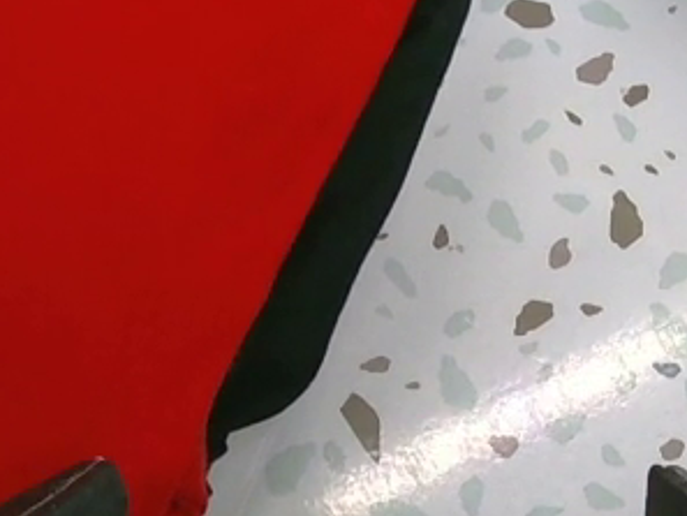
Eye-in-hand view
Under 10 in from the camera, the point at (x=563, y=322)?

no

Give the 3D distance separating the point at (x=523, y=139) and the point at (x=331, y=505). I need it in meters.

0.168 m

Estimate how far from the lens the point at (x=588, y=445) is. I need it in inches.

13.0 in

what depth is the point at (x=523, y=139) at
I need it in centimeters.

37.4 cm

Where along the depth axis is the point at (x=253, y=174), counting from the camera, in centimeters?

20.6 cm

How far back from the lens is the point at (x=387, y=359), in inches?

13.3 in

